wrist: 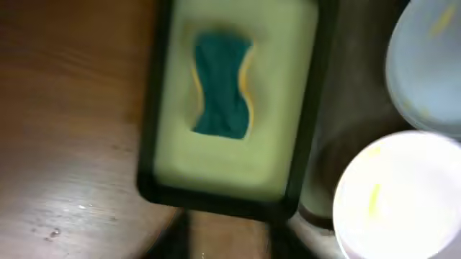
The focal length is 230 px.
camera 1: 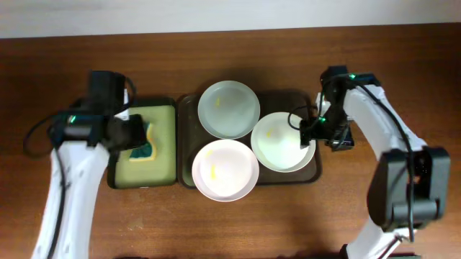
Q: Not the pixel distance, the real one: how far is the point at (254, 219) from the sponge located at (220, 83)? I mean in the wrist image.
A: roughly 0.175 m
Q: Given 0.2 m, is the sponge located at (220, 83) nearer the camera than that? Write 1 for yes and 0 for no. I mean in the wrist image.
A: 0
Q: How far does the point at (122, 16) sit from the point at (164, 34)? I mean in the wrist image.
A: roughly 0.059 m
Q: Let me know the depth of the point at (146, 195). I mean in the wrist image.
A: roughly 0.294 m
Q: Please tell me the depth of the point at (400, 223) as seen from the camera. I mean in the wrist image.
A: roughly 0.294 m
